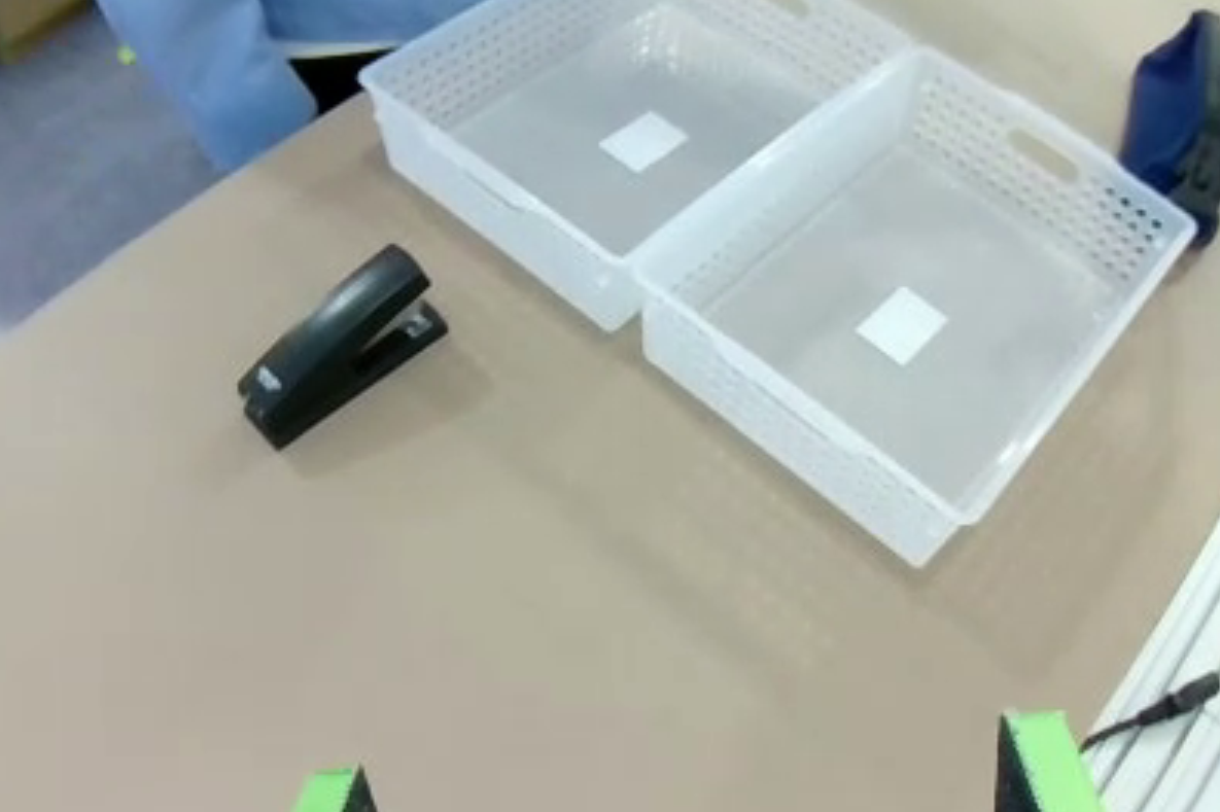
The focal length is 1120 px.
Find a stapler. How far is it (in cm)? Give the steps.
Position in the image: (344, 344)
Opposite edges: (244, 411), (428, 281)
Size in the image = sqrt((428 - 244)^2 + (411 - 281)^2) = 225 px
Real size: about 11.7 cm
Distance = focal length * real size / size in the image = 1120 * 11.7 / 225 = 58.2 cm
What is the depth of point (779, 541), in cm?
56.9
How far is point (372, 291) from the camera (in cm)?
56.3
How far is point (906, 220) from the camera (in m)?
0.690
